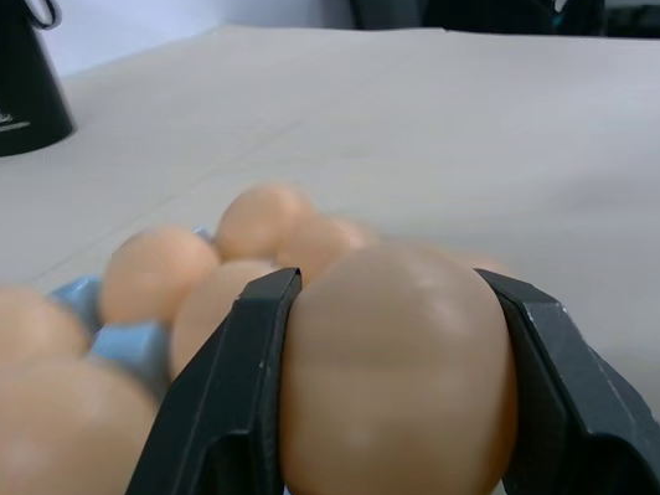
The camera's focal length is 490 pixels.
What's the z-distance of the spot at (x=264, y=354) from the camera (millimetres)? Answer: 68 millimetres
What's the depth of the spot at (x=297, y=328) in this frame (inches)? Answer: 3.0 inches
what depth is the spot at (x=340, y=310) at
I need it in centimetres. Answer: 7.4 centimetres
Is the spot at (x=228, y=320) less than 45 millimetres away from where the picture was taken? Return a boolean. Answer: False
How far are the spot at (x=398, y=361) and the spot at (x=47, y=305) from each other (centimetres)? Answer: 13.1 centimetres
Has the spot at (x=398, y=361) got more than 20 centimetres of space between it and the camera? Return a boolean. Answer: False
